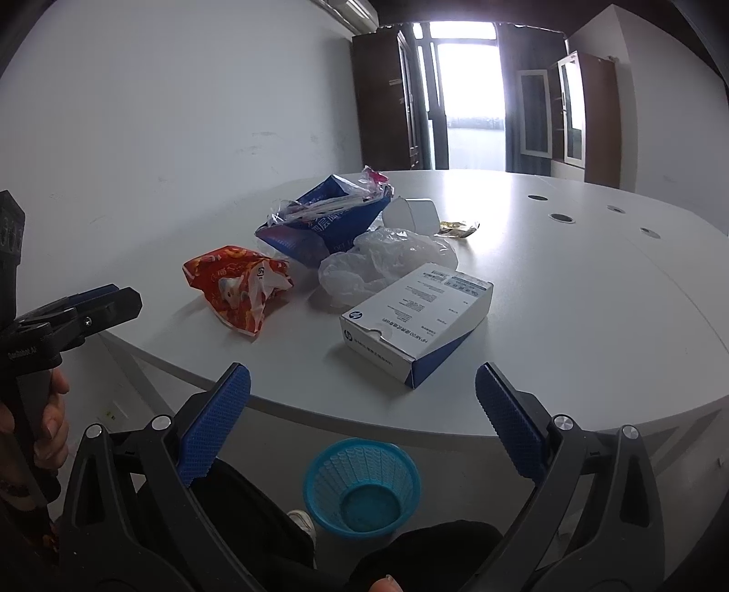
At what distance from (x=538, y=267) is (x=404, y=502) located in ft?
2.298

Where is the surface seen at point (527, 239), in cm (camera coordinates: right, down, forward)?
(26.3, -7.7, 38.8)

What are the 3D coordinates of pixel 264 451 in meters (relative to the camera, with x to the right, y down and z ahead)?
(-0.357, 0.594, 0.846)

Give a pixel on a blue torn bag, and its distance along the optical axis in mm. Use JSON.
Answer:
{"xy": [320, 218], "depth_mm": 294}

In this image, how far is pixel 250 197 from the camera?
1057 mm

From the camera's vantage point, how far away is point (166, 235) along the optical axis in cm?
74.0

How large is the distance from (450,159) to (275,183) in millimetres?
2668

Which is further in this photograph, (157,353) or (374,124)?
(374,124)

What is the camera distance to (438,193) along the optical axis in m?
0.697

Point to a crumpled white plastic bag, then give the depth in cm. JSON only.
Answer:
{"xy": [387, 258], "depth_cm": 28.4}

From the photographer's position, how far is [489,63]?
2241 mm

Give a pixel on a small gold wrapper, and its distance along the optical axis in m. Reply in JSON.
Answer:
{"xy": [457, 227], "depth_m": 0.430}

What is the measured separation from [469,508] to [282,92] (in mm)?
1934

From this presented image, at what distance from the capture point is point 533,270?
306mm

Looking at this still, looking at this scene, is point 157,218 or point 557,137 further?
point 557,137

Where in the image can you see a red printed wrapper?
(236, 282)

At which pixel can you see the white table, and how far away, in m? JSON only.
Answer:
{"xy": [569, 295], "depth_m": 0.249}

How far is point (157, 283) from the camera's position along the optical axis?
16.02 inches

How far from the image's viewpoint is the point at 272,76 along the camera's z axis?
107.0 centimetres

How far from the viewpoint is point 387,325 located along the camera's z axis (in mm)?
201

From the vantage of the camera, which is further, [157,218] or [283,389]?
[157,218]

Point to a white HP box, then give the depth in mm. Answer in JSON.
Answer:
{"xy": [418, 314], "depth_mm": 207}

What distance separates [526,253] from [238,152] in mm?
1123
